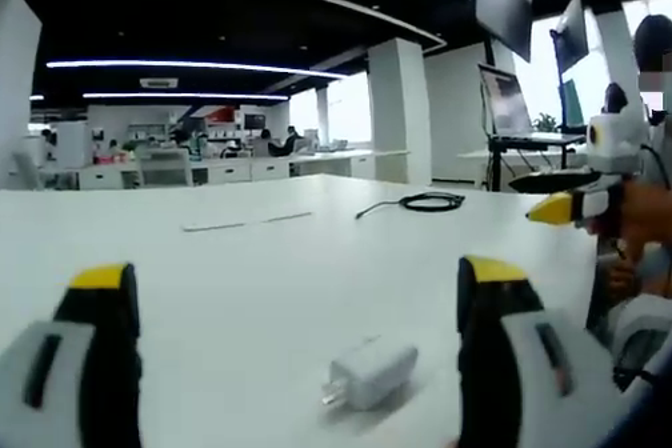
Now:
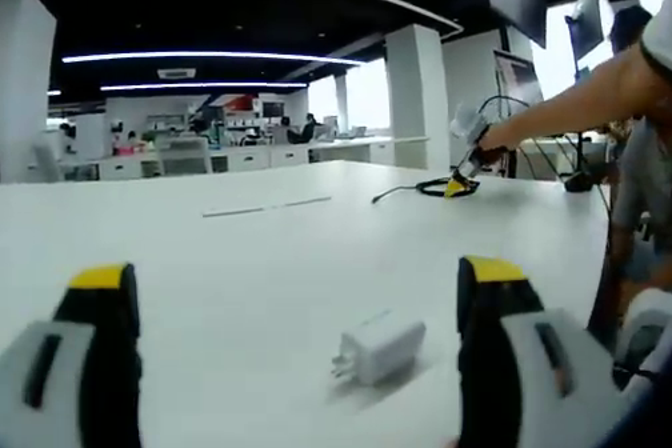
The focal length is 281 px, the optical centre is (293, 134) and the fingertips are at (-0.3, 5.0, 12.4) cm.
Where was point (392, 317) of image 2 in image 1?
[383, 342]
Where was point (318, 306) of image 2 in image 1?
[304, 328]
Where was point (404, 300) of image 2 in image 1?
[395, 322]
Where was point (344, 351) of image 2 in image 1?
[334, 378]
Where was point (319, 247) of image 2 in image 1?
[303, 266]
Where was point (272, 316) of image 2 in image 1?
[257, 340]
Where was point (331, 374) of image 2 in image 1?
[321, 400]
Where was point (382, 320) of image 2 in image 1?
[372, 346]
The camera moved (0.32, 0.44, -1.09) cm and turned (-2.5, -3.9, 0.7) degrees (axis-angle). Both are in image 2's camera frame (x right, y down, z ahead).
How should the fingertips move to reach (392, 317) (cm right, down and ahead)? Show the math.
Match in image 1: (383, 342)
Lens distortion: too large to triangulate
Depth by eye ≈ 14.4 cm
Right of the camera ≈ 6.4 cm
Down from the camera ≈ 11.7 cm
From the fingertips = (right, down, depth) − fingertips = (6.4, 11.7, 14.4) − (-0.3, 5.0, 12.4) = (6.7, 6.7, 2.0) cm
Between the fingers? no
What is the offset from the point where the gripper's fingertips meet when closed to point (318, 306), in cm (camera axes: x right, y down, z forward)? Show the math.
Match in image 1: (304, 328)
Lens distortion: too large to triangulate
Depth by eye ≈ 22.0 cm
Right of the camera ≈ 2.3 cm
Down from the camera ≈ 15.5 cm
From the fingertips = (right, down, depth) − fingertips = (2.3, 15.5, 22.0) − (-0.3, 5.0, 12.4) = (2.6, 10.5, 9.6) cm
Between the fingers? no
